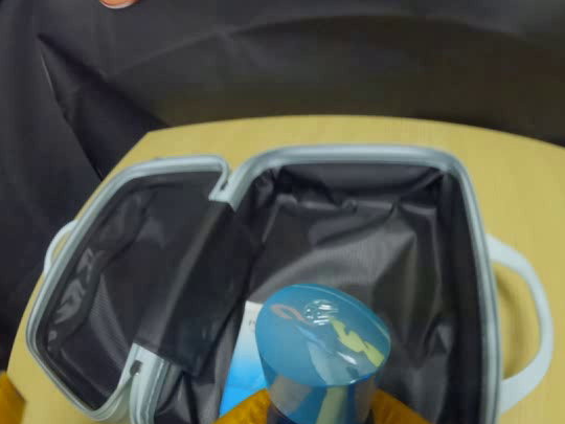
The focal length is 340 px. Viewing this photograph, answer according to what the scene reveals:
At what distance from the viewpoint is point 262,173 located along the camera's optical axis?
0.392m

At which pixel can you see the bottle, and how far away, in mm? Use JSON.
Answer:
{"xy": [322, 367], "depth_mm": 76}

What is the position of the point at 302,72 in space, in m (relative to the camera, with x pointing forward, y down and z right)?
(0.587, -0.294, 0.032)

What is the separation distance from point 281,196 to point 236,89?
32.5 cm

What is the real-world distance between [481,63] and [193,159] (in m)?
0.515

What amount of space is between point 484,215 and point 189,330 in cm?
37.7

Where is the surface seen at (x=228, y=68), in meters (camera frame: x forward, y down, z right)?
(0.565, -0.296, -0.099)

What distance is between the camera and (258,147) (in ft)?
1.951

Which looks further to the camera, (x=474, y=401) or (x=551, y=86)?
(x=551, y=86)

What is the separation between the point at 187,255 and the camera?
0.286 meters

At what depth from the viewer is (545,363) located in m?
0.200

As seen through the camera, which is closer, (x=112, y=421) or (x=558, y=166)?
(x=112, y=421)

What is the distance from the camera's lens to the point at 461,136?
1.695 feet

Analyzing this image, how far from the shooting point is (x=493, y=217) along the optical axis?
1.257 feet

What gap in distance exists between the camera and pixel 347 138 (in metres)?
0.564

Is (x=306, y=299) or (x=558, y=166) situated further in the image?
(x=558, y=166)

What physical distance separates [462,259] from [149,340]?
270mm

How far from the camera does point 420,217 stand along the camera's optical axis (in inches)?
13.85
